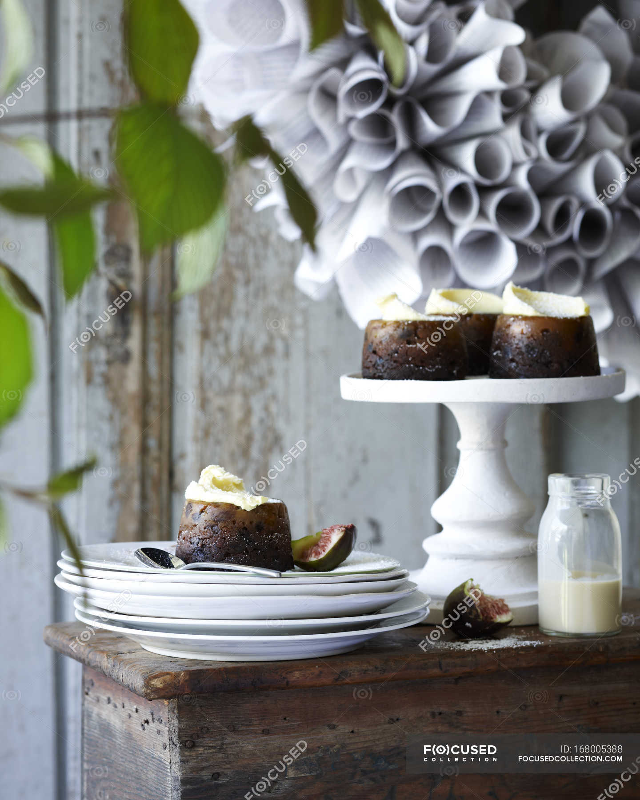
Prompt: Quick check: width of the fig wedge near (x=475, y=611)? [centimetres]
Response: Approx. 3.5 centimeters.

Prompt: Longest visible extent of the white dinner plate near (x=239, y=603)? [centimetres]
Response: Approx. 21.9 centimeters.

Prompt: How far should the jaws open to grab the curled paper cone near (x=378, y=276)? [centimetres]
Response: Approx. 6.9 centimeters.

Prompt: I need the width of the glass milk bottle near (x=579, y=559). [centimetres]
Response: Approx. 5.8 centimeters.

Prompt: Measure longest side of the glass milk bottle near (x=579, y=559). [centimetres]
Response: Approx. 11.1 centimeters.

Prompt: Estimate the white cake stand near (x=484, y=482)'s real width, not how big it looks in the image. [centimetres]
Response: Approx. 20.4 centimeters.

Prompt: How distant is the silver spoon near (x=178, y=563) from the fig wedge near (x=475, y=611)? [centimetres]
Response: Approx. 20.8 centimeters.

